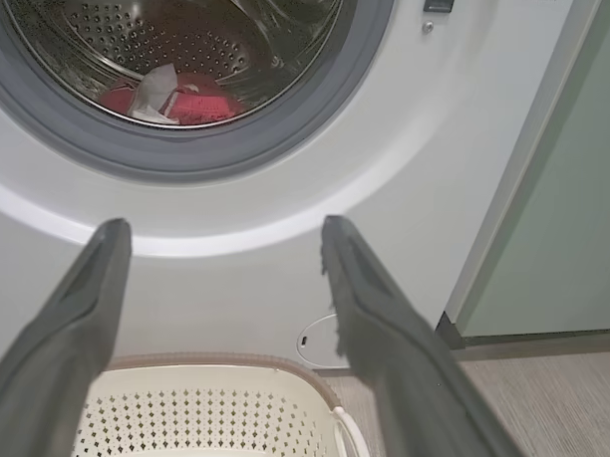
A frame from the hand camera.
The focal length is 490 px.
Q1. Which of pixel 494,294 and the white washing machine at 223,257 is at the front, depth-wise?
A1. the white washing machine at 223,257

Q2. Would the cream basket at 213,426 be more than 0.3 meters from the camera in this shot?
A2. yes

Q3. Work out how far pixel 13,172 is from the camera's viewpoint.
A3. roughly 0.398 meters

Q4. Distance of pixel 569,173 from the lens?
A4. roughly 0.487 meters

